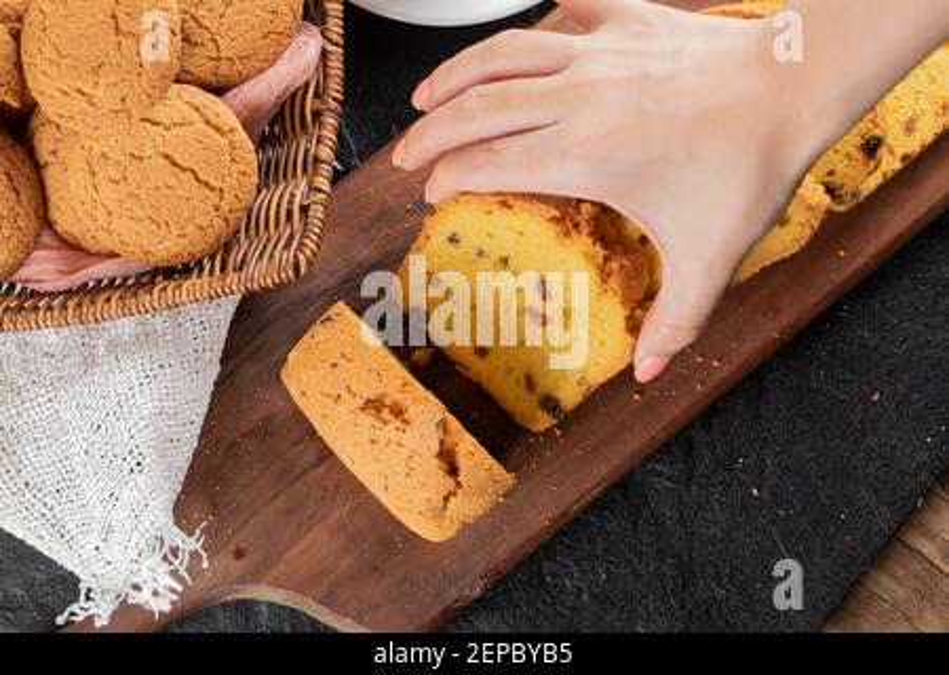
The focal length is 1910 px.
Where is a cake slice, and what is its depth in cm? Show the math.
Pixel: (540, 296)
Edges: (454, 199), (606, 380)
Size in the image = sqrt((606 - 454)^2 + (380 - 199)^2) = 236 px
Physical size ≈ 9.3 cm
Distance from the camera = focal length * physical size / size in the image = 1910 * 9.3 / 236 = 75.3 cm
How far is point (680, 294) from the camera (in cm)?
70.0
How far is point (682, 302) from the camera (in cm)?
70.1
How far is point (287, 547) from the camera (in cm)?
78.9
